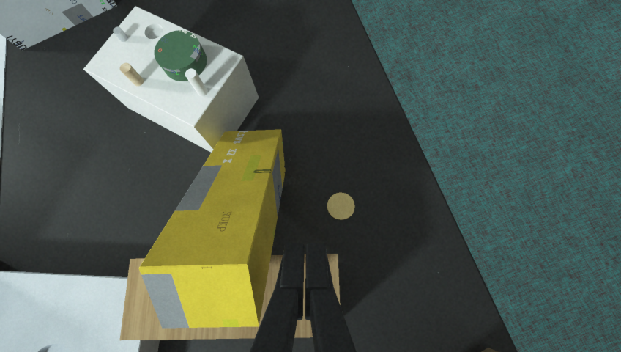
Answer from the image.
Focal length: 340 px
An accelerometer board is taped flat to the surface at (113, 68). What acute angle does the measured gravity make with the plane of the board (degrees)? About 90°.
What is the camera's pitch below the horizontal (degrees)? About 73°.
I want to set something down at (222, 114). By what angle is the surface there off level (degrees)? About 90°.
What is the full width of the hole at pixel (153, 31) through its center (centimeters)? About 1.4cm.
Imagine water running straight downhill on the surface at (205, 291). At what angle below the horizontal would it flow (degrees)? About 46°.
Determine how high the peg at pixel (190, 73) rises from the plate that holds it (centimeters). About 2.2cm.
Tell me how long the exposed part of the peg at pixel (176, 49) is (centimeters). About 1.4cm.
